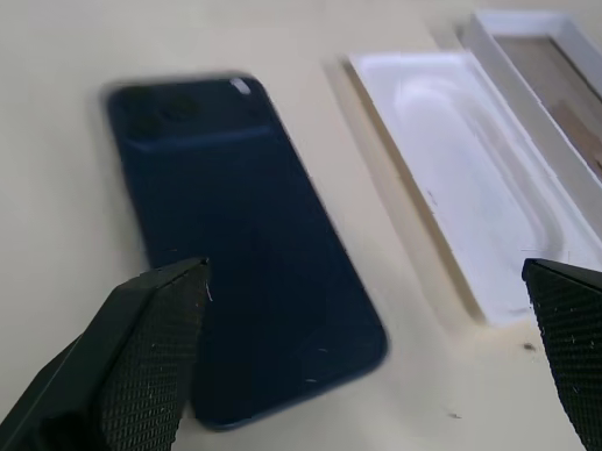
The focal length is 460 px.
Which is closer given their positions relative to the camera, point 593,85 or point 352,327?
point 352,327

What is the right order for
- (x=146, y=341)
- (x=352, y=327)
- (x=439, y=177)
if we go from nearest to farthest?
1. (x=146, y=341)
2. (x=352, y=327)
3. (x=439, y=177)

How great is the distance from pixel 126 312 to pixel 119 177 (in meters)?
0.140

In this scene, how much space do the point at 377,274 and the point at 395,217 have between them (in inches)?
1.34

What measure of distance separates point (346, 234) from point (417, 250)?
0.034m

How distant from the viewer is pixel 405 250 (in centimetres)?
20.6

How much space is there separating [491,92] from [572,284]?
23.0cm

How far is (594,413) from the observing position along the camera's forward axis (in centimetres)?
7.4

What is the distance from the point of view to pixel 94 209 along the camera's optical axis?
0.612 ft

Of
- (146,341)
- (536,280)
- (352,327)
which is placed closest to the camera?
(146,341)

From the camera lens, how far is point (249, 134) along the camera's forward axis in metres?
0.215

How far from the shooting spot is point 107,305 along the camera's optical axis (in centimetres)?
7.4

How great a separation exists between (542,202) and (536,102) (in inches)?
2.99

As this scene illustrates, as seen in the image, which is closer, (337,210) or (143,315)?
(143,315)

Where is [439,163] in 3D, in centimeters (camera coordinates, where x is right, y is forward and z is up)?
(7.5, 24.3, 3.3)

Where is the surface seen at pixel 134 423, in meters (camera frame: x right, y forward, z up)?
(-0.023, 0.065, -0.028)

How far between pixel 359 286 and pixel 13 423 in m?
0.137

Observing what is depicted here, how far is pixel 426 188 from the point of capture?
0.734 feet

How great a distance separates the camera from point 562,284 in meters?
0.084

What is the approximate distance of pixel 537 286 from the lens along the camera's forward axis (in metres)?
0.094

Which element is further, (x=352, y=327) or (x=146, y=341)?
(x=352, y=327)

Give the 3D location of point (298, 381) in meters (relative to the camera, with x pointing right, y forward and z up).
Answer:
(-0.001, 0.156, -0.054)

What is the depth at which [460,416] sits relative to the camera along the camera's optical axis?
0.163 metres
